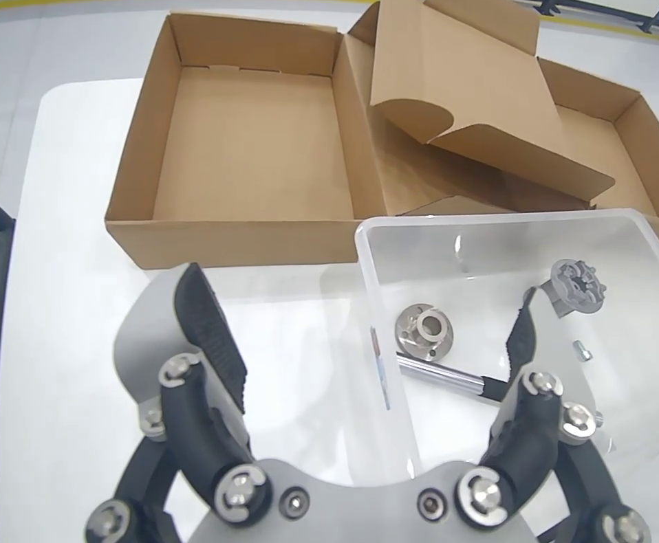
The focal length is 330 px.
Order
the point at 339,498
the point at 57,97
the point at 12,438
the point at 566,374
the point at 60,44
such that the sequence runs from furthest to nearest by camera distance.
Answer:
the point at 60,44 → the point at 57,97 → the point at 12,438 → the point at 566,374 → the point at 339,498

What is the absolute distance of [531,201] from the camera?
13.79 inches

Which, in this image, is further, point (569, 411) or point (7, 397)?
point (7, 397)

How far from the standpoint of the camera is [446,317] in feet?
1.029

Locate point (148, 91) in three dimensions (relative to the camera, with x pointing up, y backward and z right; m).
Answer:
(0.185, -0.340, -0.187)

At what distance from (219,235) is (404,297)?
0.608 ft

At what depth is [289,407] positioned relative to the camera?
27.6 centimetres

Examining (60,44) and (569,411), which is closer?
(569,411)

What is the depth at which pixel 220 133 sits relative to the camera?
400mm

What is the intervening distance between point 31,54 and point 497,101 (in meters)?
1.833

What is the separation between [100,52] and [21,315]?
5.154ft

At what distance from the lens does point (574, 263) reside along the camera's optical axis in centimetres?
31.0

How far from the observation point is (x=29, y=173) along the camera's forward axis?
0.346 meters

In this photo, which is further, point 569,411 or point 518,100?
point 518,100

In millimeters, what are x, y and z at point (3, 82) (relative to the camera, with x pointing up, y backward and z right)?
(735, -1227, -1267)

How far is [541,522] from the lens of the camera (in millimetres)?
257

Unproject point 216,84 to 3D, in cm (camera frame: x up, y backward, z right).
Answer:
(24.7, -43.5, -14.9)

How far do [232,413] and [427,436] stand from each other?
243mm

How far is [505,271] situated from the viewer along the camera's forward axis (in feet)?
1.191

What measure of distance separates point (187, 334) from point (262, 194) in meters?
0.301

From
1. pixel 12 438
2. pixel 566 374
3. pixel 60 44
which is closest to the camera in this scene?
pixel 566 374

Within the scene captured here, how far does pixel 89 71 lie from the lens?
128.7cm

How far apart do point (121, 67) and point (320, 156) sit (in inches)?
55.13
